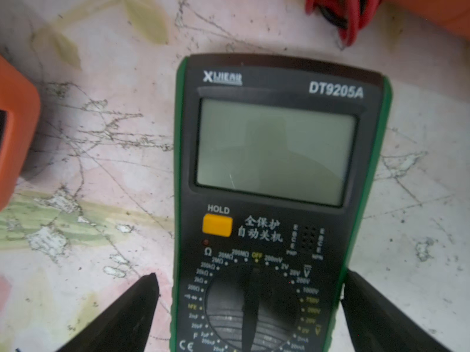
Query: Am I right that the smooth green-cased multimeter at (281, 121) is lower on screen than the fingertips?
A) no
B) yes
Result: A
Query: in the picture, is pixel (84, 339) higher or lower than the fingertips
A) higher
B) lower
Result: B
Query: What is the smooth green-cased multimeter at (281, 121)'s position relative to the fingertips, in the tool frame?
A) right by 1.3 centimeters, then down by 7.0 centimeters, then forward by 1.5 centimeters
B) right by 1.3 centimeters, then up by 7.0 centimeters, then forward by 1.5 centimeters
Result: B
